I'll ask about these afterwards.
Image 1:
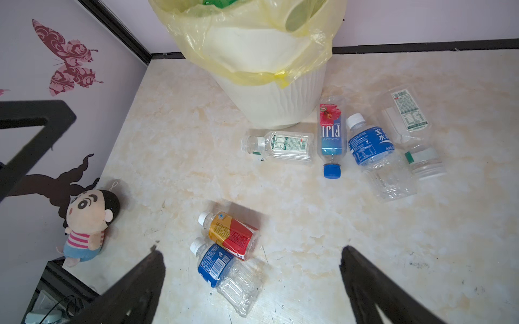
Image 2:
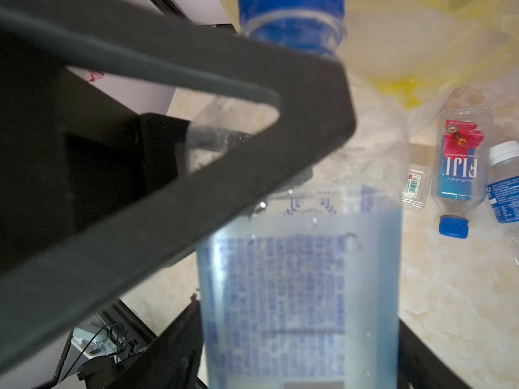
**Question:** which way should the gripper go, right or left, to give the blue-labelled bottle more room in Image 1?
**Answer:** left

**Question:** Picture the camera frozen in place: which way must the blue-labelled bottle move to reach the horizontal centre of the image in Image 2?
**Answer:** left

